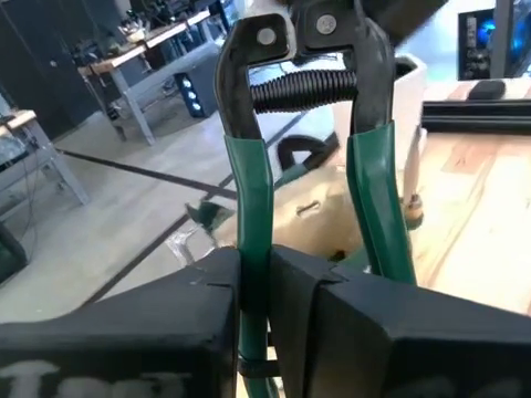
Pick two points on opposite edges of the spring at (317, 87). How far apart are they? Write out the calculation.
Actual size ≈ 2.9 cm
Edges: (254, 100), (355, 80)
Apparent size = sqrt((355 - 254)^2 + (100 - 80)^2) = 103 px
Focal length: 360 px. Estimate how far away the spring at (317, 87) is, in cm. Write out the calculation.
Depth = focal length * actual size / apparent size = 360 * 2.9 / 103 = 10.1 cm
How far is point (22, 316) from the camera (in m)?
2.08
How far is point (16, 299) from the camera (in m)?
2.26
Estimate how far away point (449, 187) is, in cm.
47.9
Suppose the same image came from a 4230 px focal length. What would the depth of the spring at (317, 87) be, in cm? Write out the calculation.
Depth = focal length * actual size / apparent size = 4230 * 2.9 / 103 = 119.1 cm
